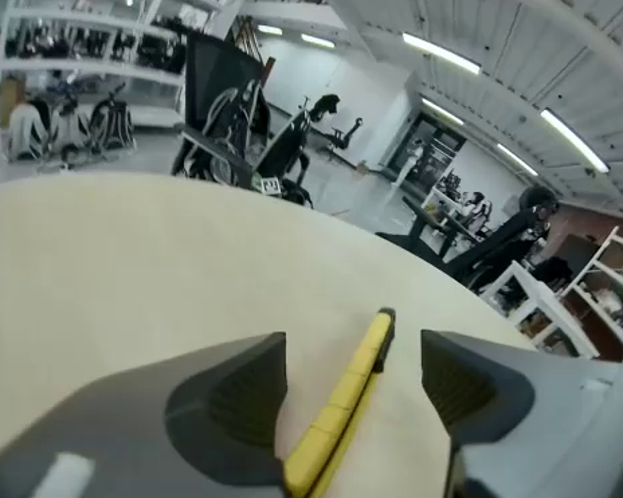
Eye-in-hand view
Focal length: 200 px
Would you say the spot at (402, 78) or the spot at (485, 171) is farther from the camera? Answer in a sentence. In this photo, of the spot at (402, 78) and the spot at (485, 171), the more distant one is the spot at (485, 171).
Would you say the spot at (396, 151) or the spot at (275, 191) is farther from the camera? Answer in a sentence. In this photo, of the spot at (396, 151) and the spot at (275, 191), the more distant one is the spot at (396, 151).
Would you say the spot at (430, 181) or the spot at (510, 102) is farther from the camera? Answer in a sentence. In this photo, of the spot at (430, 181) and the spot at (510, 102), the more distant one is the spot at (430, 181).
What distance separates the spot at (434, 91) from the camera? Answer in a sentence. The image puts the spot at (434, 91) at a depth of 3.61 m.
